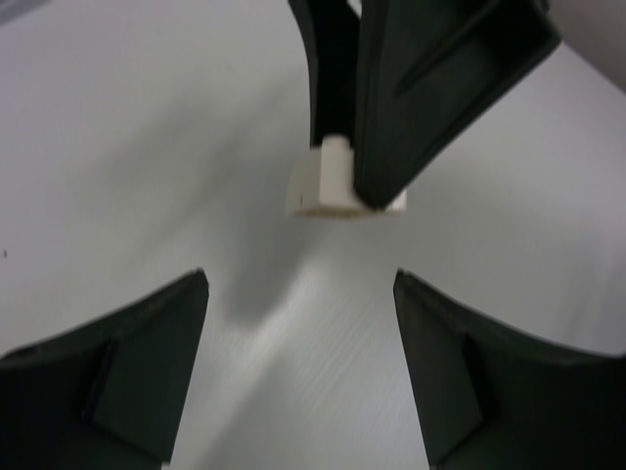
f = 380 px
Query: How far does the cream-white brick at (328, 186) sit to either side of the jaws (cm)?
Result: right by 1.0 centimeters
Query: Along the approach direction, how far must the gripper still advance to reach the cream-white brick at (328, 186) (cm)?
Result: 0.9 centimeters
